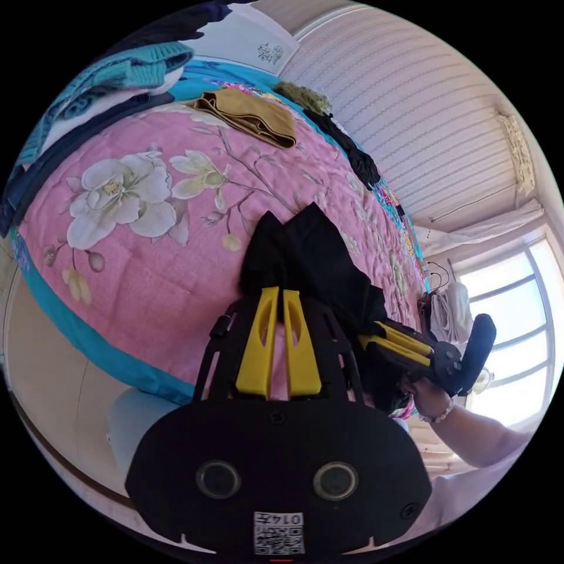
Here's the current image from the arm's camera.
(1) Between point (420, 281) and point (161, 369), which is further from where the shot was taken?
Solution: The more distant is point (420, 281).
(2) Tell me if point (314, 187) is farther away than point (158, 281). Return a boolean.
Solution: true
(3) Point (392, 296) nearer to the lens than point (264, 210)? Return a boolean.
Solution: false
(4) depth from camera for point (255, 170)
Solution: That's 0.228m.
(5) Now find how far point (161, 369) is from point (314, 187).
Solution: roughly 0.413m
